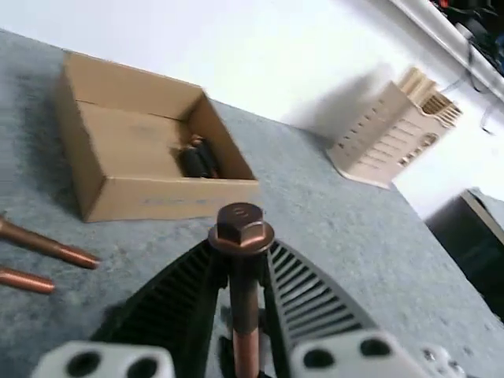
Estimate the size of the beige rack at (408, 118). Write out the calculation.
Actual size ≈ 22.4 cm
Edge pixels: (344, 175), (437, 91)
Size in the image = √((437 - 344)² + (175 - 91)²) = 125 px
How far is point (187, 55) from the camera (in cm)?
46.5
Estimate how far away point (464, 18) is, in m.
0.607
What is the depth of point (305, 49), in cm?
52.8
